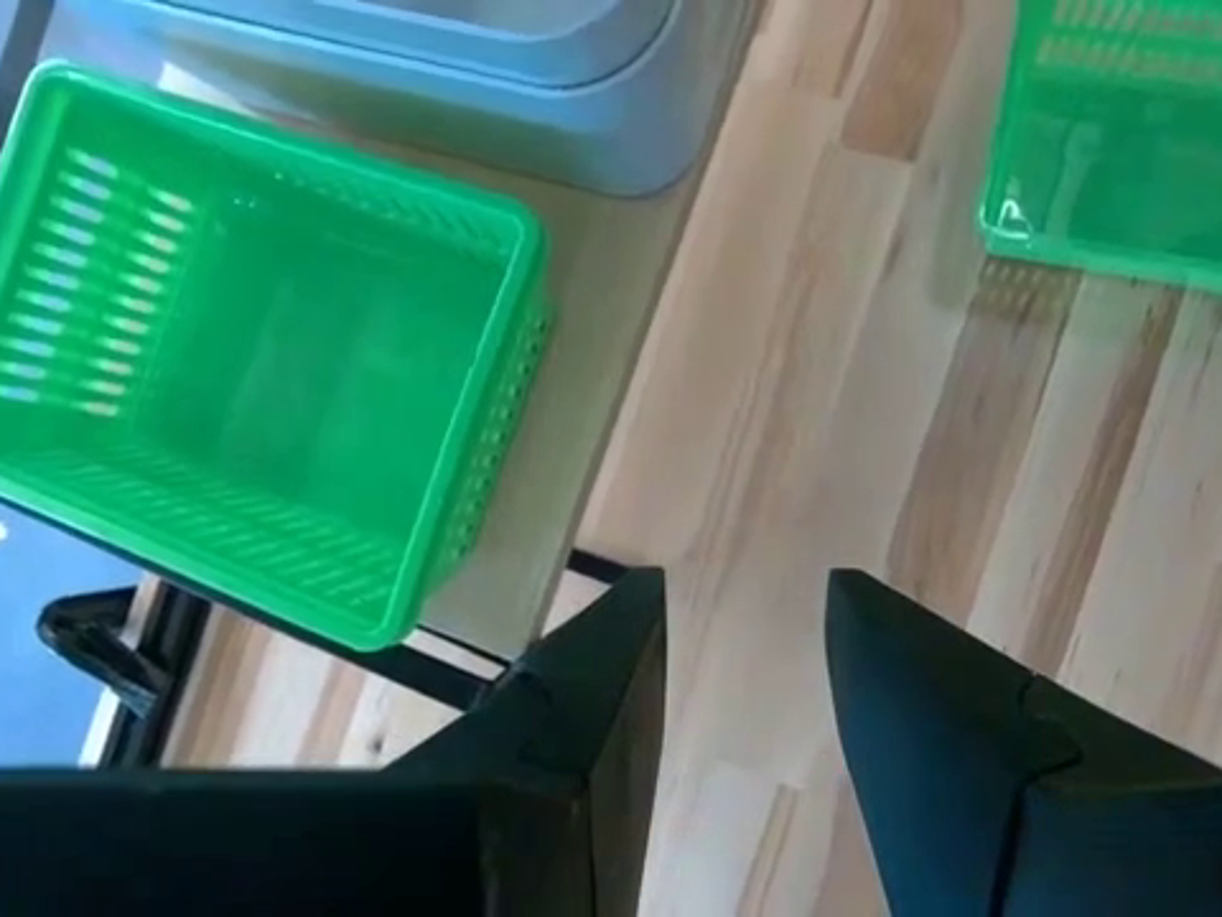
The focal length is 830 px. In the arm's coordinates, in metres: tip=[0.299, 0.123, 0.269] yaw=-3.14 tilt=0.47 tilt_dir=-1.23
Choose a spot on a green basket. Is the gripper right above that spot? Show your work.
Green basket: pixel (225, 383)
Going straight down, the gripper lands at: (813, 564)
Error right in the image ≈ -0.187 m
Error up in the image ≈ 0.062 m
Image right, in the arm's axes = (cos(yaw), sin(yaw)) = (cos(-3.14), sin(-3.14)) = (-1.000, -0.002)
Image up, in the arm's axes = (-sin(yaw), cos(yaw)) = (0.002, -1.000)
Move = error right * image right + error up * image up = -0.187 * (-1.000, -0.002) + 0.062 * (0.002, -1.000) = (0.187, -0.062) m
New position = tip + move = (0.299, 0.123) + (0.187, -0.062) = (0.486, 0.061) m
Distance to move = sqrt(0.187^2 + (-0.062)^2) = 0.197 m
Lined up (within 0.02 m)? 0.197 >= 0.02, so no
